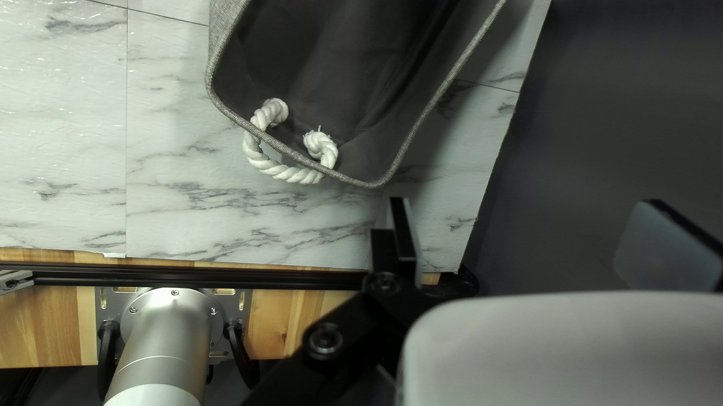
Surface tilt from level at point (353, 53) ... 1 deg
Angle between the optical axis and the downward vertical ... 28 deg
